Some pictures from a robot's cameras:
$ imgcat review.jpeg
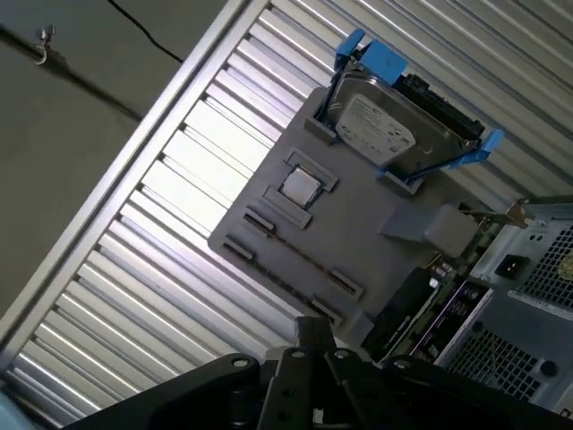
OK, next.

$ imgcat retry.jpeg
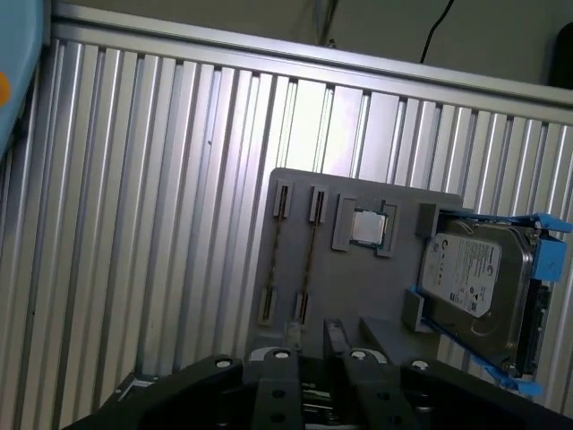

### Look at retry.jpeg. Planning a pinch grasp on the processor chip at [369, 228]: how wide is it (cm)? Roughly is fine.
3

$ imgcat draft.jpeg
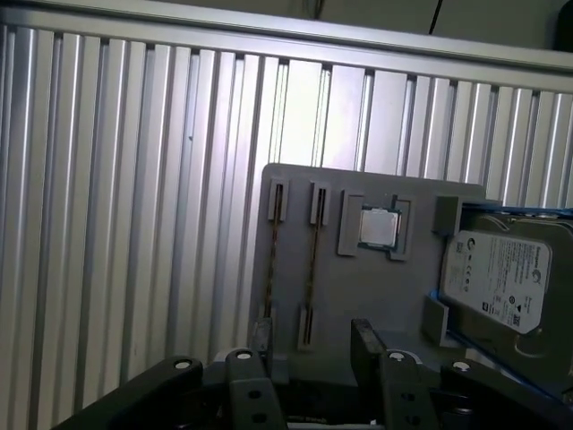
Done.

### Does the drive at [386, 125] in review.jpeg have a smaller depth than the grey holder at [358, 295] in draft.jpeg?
Yes

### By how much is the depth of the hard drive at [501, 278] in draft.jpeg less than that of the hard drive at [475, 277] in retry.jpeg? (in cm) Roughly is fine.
4

